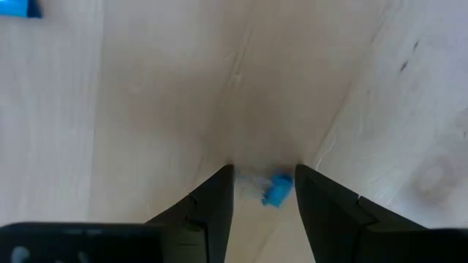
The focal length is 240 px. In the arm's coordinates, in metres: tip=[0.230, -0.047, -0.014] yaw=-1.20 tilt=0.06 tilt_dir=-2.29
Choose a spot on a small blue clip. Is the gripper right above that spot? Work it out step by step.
Small blue clip: pixel (277, 191)
Spot straight below the gripper: (257, 170)
Offset right in the image ≈ 0.010 m
Offset up in the image ≈ -0.010 m
Image right, in the arm's axes = (cos(yaw), sin(yaw)) = (cos(-1.20), sin(-1.20)) = (0.362, -0.932)
Image up, in the arm's axes = (-sin(yaw), cos(yaw)) = (0.932, 0.362)
Move = offset right × image right + offset up × image up = 0.010 × (0.362, -0.932) + (-0.010) × (0.932, 0.362) = (-0.006, -0.013) m
New position = tip + move = (0.230, -0.047) + (-0.006, -0.013) = (0.224, -0.060) m
Distance to move = √((-0.006)² + (-0.013)²) = 0.014 m
Lined up (within 0.02 m)? 0.014 < 0.02, so yes
